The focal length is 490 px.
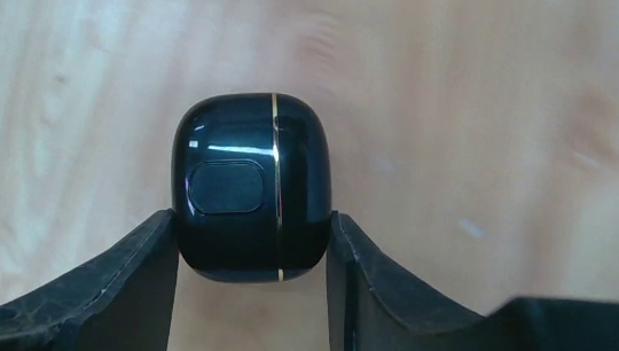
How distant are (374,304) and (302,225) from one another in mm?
56

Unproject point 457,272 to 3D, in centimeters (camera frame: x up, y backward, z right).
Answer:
(-3.5, -18.7, 5.4)

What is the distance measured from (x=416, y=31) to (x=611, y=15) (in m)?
0.074

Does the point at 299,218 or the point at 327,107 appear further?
the point at 327,107

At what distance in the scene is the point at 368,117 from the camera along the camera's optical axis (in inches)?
7.10

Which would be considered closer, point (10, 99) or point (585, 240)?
point (10, 99)

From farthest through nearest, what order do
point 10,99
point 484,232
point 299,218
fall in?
point 484,232 → point 10,99 → point 299,218

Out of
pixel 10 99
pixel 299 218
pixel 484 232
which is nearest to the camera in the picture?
pixel 299 218

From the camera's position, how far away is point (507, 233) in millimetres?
189

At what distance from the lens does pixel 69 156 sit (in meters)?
0.167

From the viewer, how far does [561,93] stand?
190 millimetres

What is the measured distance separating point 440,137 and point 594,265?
0.249 feet

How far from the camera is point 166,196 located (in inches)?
6.76

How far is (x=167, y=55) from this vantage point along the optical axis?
170 mm

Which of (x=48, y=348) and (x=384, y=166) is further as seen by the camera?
(x=384, y=166)

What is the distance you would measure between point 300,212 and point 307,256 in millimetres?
13

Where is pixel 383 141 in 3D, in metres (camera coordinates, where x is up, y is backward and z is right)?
(0.012, -0.181, 0.026)

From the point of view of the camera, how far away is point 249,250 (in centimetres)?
13.3

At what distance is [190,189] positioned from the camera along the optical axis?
5.12 inches

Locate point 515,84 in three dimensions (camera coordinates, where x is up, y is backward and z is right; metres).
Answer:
(0.034, -0.187, 0.075)

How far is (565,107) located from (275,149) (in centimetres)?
12.0

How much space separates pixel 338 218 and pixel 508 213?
83 millimetres

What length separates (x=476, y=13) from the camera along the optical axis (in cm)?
18.4
